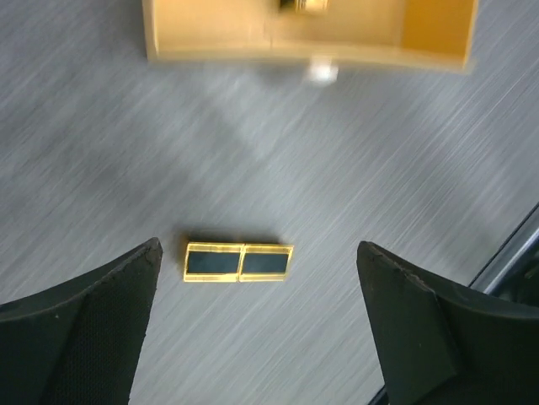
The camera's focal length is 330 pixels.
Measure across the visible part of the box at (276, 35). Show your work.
Real span ≈ 19.0 cm
Edge pixels: (146, 35), (471, 35)
Span in the image = 471 - 146 = 325 px
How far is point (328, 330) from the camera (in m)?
0.30
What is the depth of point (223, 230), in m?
0.23
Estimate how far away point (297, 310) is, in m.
0.28
